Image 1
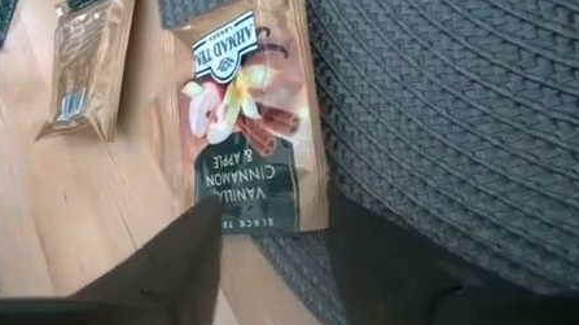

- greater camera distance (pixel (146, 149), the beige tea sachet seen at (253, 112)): pixel (146, 149)
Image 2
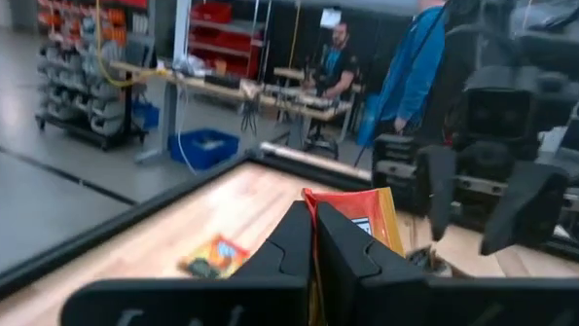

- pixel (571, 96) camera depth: 8.7 in
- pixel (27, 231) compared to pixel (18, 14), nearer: pixel (27, 231)
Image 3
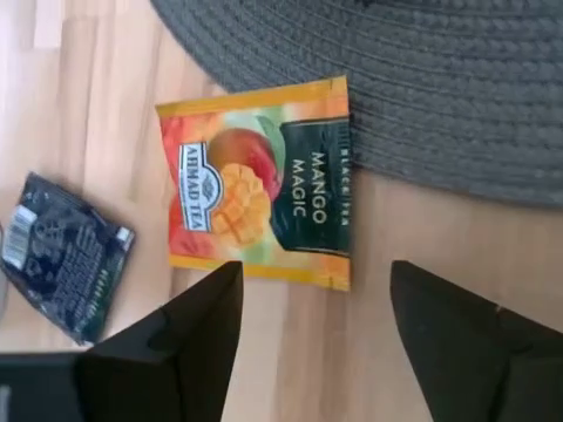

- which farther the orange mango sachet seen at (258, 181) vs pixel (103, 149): pixel (103, 149)
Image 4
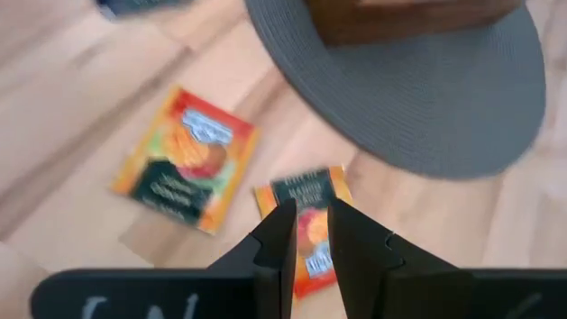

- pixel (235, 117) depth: 7.8 in
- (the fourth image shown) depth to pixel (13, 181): 6.0 in
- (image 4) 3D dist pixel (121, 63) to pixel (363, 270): 7.7 in
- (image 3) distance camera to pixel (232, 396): 5.7 in
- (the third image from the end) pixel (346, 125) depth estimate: 162.6 in
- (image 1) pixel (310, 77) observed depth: 4.3 in
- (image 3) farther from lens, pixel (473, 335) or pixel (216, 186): pixel (216, 186)
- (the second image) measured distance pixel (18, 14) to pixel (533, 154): 245.6 in
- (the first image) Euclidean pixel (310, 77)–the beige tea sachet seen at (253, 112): 0.7 in
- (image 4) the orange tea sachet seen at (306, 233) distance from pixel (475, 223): 6.3 in
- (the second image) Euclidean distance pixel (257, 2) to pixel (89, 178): 141.0 in
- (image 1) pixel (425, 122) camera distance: 4.3 in
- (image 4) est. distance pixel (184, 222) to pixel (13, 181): 3.5 in
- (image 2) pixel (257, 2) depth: 181.6 in
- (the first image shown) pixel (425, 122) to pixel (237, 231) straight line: 2.2 in
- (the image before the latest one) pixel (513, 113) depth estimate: 3.9 in
